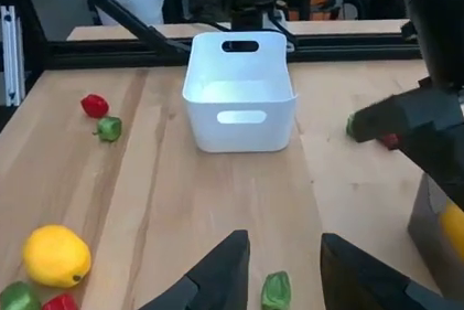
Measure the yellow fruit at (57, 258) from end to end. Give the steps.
True size: about 5.5 cm
Opposite edges: (57, 225), (57, 286)
Apparent size = 286 - 225 = 61 px
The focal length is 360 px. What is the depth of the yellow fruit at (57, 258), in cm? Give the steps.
Depth = focal length * true size / apparent size = 360 * 5.5 / 61 = 32.5 cm
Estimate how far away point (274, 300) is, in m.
0.302
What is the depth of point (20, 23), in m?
0.560
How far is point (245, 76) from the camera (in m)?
0.571
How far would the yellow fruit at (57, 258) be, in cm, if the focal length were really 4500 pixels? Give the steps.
Depth = focal length * true size / apparent size = 4500 * 5.5 / 61 = 405.7 cm
